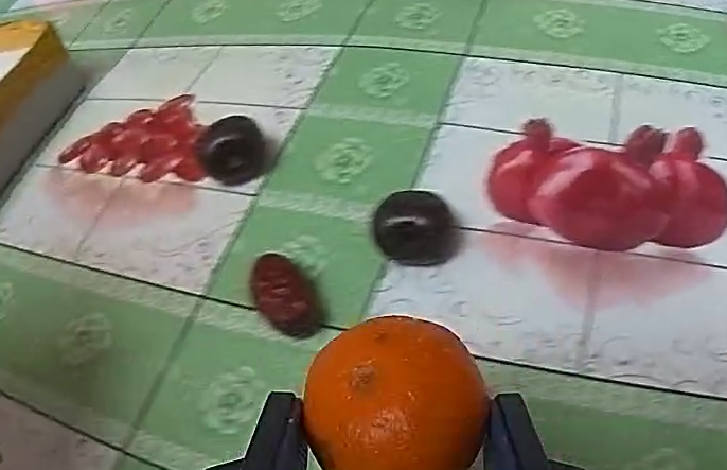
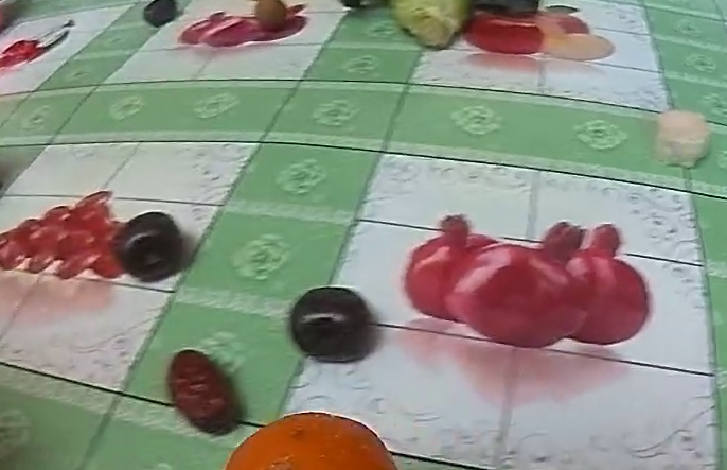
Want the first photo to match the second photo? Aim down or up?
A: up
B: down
A
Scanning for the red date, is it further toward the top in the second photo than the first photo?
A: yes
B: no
B
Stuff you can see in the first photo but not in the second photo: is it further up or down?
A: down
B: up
A
